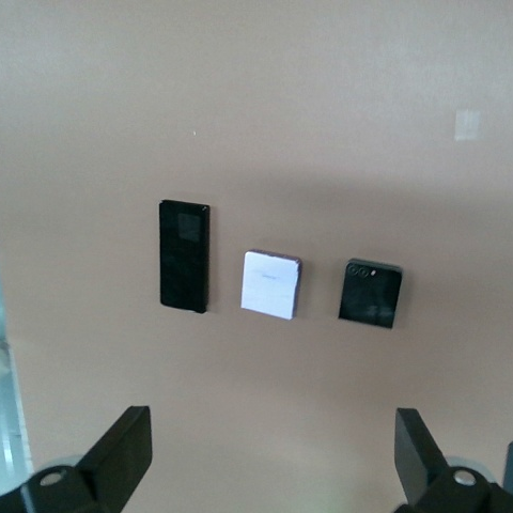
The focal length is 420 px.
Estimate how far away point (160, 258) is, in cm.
59.6
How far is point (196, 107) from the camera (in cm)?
52.2
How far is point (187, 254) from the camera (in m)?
0.582
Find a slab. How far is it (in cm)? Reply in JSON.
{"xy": [183, 254], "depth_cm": 58.4}
